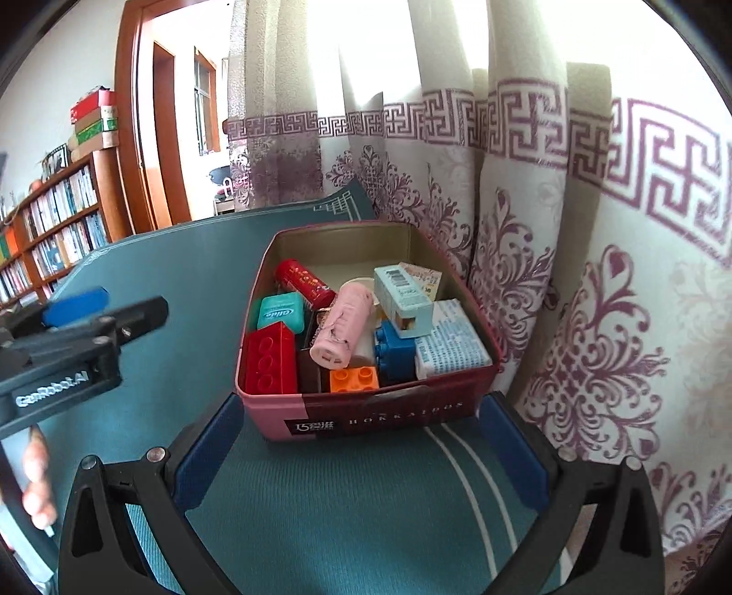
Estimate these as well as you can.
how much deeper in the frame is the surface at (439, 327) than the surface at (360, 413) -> ~32 millimeters
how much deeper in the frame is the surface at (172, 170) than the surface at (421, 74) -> ~1637 millimeters
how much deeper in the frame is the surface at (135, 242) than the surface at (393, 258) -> ~127 millimeters
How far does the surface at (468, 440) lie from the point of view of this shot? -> ~166 millimeters
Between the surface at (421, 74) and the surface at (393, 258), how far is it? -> ~243 millimeters
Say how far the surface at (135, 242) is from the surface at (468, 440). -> ~752 millimeters
